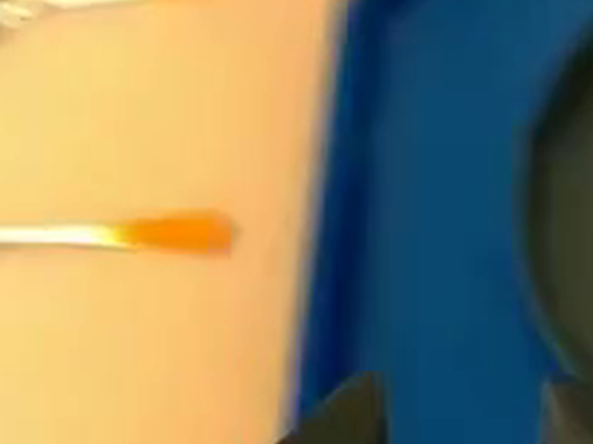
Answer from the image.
Q1. Compared with the surface at (150, 258), is the surface at (302, 398) closer to the camera?
A1. yes

Q2. Tell me the distance from the viewpoint to the surface at (407, 191).
A2. approximately 0.439 m

Q3. the camera and the surface at (451, 229) less than 0.3 m apart?
A3. no

